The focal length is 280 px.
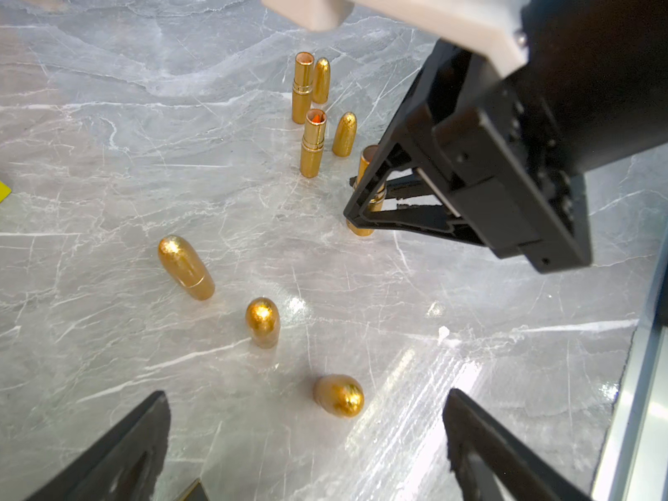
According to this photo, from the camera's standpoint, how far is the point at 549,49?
8.7cm

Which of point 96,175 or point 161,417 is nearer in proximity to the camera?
point 161,417

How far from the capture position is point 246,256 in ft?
0.722

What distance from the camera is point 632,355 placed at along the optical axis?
247 millimetres

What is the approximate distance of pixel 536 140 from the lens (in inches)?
3.76

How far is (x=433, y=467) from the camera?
0.189m

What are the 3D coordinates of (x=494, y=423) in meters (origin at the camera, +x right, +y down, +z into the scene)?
(0.044, 0.045, 0.083)

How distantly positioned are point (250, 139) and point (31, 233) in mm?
189

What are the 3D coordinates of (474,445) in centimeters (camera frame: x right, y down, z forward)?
(4.0, 5.3, 8.6)

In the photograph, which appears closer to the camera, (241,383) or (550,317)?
(241,383)

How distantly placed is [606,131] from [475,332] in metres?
0.170

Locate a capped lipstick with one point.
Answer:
[339, 394]

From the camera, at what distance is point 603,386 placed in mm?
233

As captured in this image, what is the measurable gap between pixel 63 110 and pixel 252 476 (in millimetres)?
337

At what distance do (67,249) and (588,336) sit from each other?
41.5 cm

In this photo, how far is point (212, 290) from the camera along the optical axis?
0.199m

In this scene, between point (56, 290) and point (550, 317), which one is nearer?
point (56, 290)

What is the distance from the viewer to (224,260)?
0.216 metres
